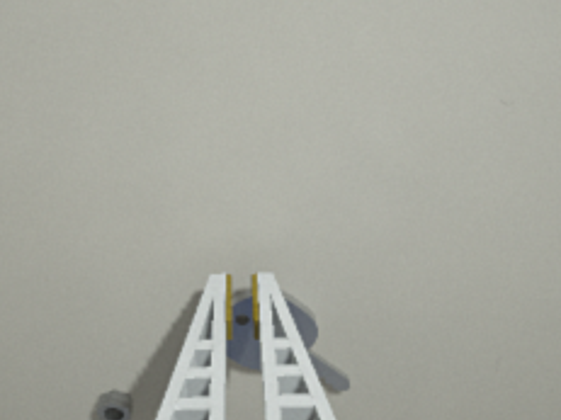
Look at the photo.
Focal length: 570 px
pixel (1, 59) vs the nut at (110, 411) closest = pixel (1, 59)
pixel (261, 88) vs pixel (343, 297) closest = pixel (261, 88)
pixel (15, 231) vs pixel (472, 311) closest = pixel (15, 231)
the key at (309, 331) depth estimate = 6.1 inches
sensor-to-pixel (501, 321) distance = 6.3 inches
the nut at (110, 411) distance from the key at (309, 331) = 2.7 inches
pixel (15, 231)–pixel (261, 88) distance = 2.7 inches
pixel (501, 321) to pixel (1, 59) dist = 5.5 inches
